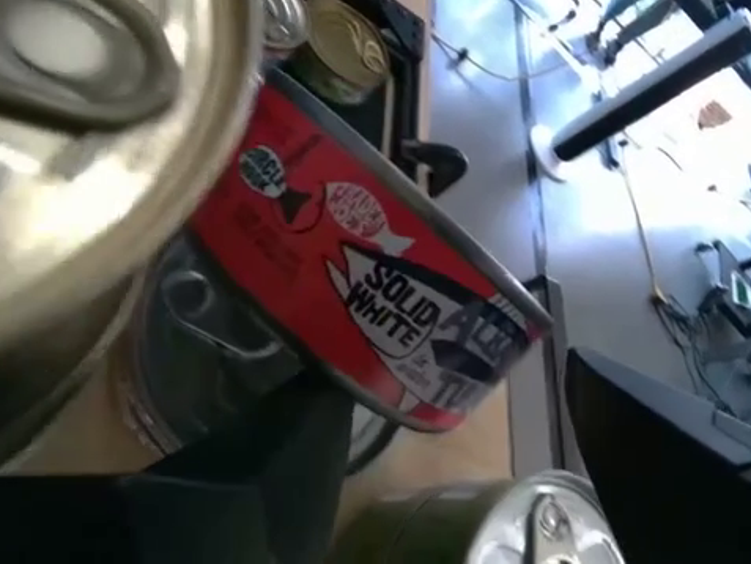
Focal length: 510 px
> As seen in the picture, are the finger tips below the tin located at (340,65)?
Yes.
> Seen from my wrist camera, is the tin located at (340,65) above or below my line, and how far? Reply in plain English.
That's 2.9 in up, gripper frame.
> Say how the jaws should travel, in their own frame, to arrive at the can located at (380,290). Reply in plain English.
0.7 in to the left, 0.8 in up and 0.3 in back to reach the can located at (380,290).
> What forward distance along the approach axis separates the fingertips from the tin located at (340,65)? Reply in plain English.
14.1 in along the approach axis.
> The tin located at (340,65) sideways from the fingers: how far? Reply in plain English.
About 3.0 in to the left.
